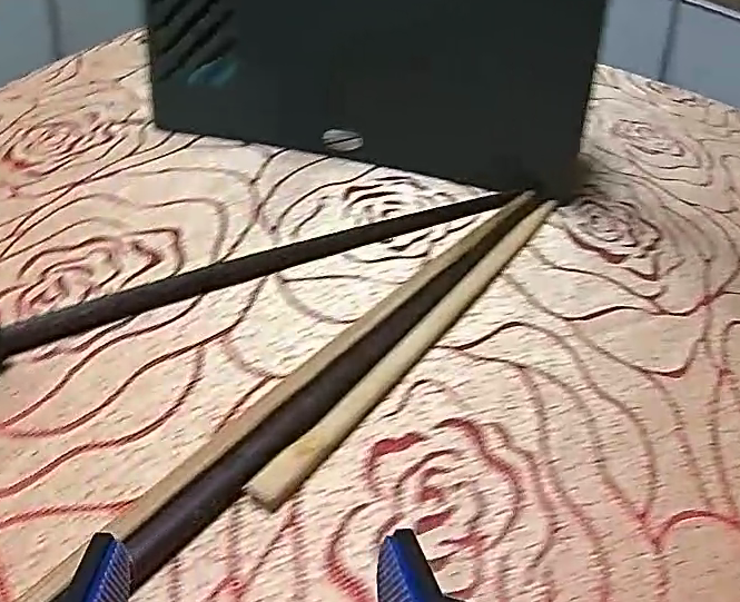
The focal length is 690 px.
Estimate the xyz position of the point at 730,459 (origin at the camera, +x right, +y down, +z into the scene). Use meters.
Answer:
(0.108, 0.042, 0.178)

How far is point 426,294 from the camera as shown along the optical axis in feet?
0.71

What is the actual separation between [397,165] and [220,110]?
0.09 meters

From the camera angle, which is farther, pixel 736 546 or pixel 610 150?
pixel 610 150

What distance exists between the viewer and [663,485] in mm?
168

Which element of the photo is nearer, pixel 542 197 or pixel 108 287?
pixel 108 287

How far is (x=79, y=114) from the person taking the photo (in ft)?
1.15

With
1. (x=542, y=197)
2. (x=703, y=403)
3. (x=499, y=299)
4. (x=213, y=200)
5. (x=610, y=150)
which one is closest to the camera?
(x=703, y=403)

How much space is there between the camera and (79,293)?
0.21m

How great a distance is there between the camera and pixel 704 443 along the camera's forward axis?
0.598 feet

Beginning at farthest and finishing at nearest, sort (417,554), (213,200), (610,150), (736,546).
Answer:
(610,150)
(213,200)
(736,546)
(417,554)

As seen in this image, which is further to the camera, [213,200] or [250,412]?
[213,200]

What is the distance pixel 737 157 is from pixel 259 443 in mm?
388

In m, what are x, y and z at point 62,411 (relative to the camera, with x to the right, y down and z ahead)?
(-0.081, 0.028, 0.167)

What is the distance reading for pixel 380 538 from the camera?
0.480ft

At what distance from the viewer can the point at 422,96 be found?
11.24 inches

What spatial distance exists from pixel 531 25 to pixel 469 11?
0.083 feet

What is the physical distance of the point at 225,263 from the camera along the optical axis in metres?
0.23

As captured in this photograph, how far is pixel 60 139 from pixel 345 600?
0.28 metres

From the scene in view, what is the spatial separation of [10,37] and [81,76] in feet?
1.63

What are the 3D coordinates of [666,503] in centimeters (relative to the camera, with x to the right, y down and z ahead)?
(7.9, 5.0, 16.3)

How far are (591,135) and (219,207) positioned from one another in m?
0.23

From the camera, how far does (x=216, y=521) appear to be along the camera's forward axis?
145 mm
